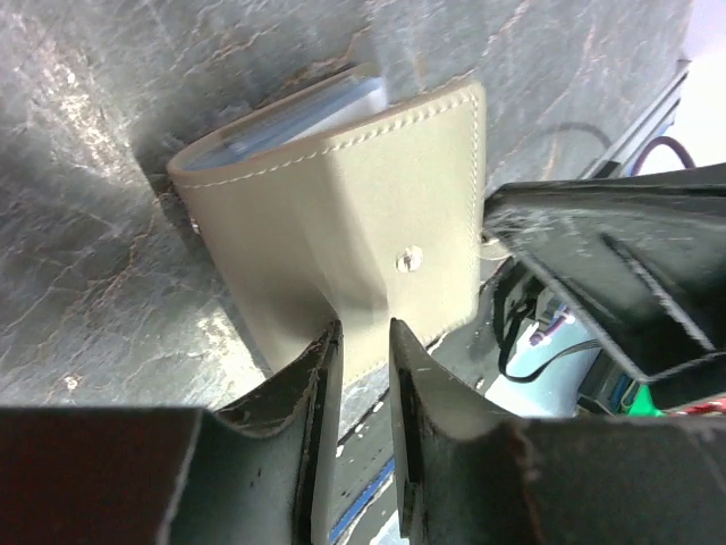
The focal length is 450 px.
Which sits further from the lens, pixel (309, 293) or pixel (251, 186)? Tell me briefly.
Pixel (309, 293) is further.
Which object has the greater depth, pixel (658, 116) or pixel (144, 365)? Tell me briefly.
Pixel (658, 116).
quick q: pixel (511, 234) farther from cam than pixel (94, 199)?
Yes
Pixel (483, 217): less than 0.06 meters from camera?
No
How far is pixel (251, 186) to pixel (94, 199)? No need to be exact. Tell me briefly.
~0.04 meters
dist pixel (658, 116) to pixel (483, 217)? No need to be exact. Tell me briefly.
Looks like 0.44 meters.
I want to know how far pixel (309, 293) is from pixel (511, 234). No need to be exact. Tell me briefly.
Estimated: 0.07 meters.
